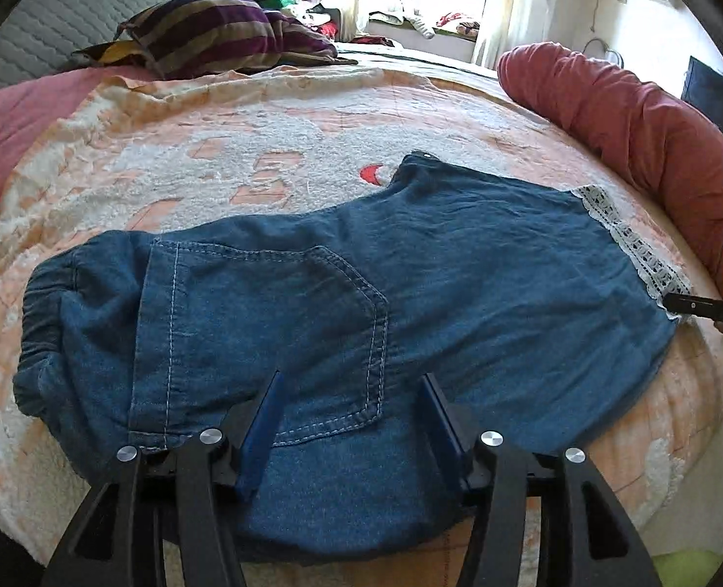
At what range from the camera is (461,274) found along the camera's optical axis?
0.166 metres

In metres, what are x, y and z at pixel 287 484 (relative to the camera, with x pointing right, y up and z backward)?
(-0.025, -0.065, -0.085)

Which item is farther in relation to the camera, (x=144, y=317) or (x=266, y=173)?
(x=266, y=173)

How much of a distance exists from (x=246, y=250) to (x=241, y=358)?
6.3 cm

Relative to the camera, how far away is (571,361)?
0.132 m

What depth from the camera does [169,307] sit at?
0.368ft

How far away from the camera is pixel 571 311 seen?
155 millimetres

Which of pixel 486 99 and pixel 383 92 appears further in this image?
pixel 486 99

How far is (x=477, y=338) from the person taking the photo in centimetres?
13.6

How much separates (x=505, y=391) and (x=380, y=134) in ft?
1.045

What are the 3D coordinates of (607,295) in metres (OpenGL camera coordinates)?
(0.183, 0.000, -0.167)

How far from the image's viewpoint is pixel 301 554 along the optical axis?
0.225 feet

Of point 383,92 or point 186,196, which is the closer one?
point 186,196

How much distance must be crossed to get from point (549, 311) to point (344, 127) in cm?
31.2

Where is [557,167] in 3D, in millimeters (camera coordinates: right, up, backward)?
(313, 204, -374)

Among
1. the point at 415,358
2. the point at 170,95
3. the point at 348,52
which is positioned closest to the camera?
the point at 415,358

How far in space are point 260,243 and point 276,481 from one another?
11.9 centimetres

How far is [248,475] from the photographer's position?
0.062 m

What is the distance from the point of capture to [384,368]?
12.6 centimetres

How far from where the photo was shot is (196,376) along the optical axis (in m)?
0.100

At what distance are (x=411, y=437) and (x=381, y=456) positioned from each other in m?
0.014

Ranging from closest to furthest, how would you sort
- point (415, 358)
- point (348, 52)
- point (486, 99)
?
point (415, 358) < point (486, 99) < point (348, 52)

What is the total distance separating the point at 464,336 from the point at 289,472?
0.098 metres
